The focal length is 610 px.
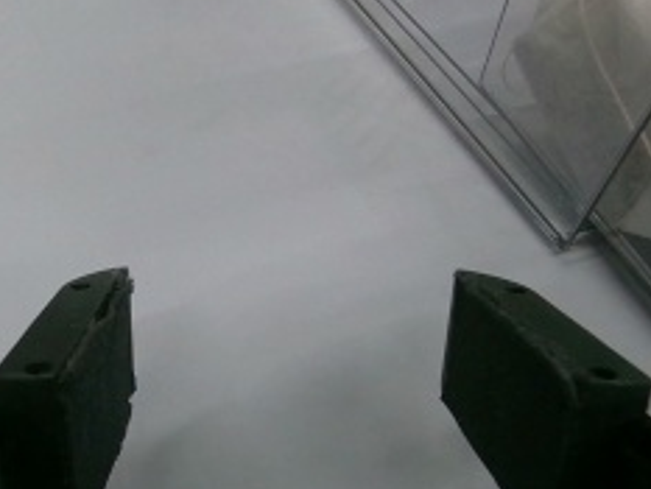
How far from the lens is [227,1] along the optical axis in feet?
0.70

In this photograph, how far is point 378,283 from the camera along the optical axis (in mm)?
142

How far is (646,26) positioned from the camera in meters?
0.12

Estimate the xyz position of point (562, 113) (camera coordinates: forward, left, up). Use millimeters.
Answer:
(144, -51, 29)

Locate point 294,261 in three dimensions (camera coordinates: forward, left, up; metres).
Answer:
(0.144, 0.008, -0.004)

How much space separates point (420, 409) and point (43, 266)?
0.299 feet

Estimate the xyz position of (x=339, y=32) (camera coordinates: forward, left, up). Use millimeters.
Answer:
(205, -4, 69)

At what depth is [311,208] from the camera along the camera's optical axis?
0.507 feet

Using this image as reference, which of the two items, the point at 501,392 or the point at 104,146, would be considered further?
the point at 104,146

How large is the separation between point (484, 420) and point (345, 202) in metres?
0.08

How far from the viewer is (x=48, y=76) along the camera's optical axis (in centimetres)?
18.2

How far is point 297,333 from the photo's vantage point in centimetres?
13.1

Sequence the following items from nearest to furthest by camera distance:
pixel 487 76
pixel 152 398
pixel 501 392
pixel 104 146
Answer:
1. pixel 501 392
2. pixel 152 398
3. pixel 104 146
4. pixel 487 76

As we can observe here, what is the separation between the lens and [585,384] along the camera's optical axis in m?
0.07

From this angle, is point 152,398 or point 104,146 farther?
point 104,146

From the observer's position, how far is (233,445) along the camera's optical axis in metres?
0.11

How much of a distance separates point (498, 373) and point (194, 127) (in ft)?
0.38

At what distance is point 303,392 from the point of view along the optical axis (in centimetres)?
12.3

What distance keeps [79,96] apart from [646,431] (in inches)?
6.52

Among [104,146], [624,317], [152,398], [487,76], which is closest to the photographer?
[152,398]

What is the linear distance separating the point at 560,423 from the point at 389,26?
0.16m

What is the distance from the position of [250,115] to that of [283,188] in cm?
3.1

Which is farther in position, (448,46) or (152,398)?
(448,46)
